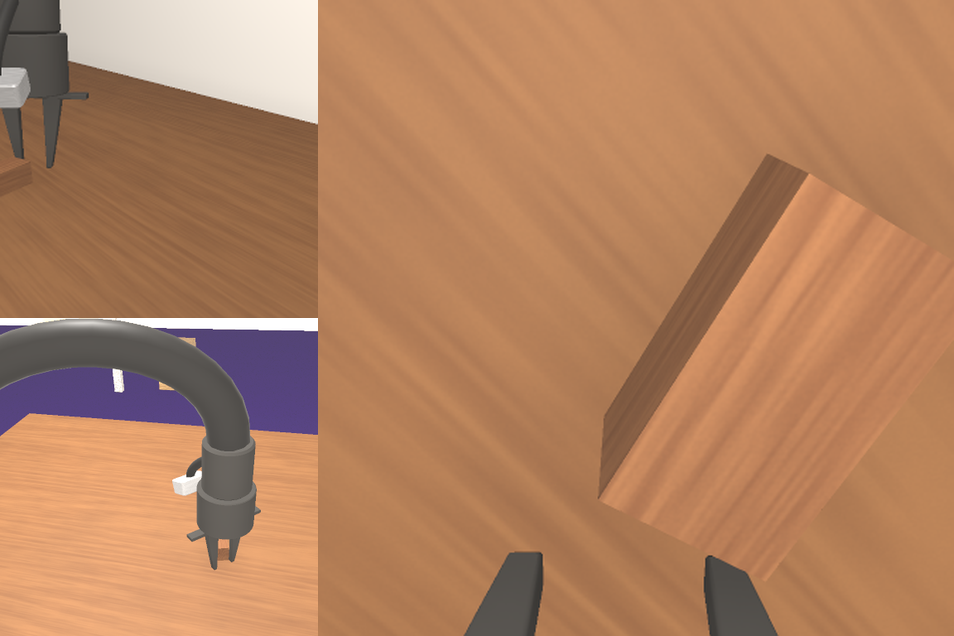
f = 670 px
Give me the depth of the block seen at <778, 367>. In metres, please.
0.086
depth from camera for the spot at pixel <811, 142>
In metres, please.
0.102
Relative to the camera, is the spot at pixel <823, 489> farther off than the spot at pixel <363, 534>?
No.
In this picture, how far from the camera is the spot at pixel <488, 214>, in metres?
0.105
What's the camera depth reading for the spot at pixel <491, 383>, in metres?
0.114
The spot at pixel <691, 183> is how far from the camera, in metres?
0.103
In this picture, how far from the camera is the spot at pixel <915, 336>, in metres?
0.085
